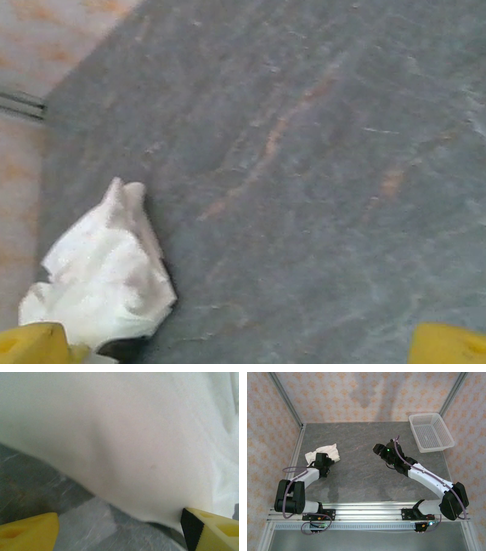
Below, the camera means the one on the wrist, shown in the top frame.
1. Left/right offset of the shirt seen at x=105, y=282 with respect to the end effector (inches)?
Left: 4.7 in.
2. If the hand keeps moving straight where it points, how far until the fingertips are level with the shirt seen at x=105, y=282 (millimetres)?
268 mm.
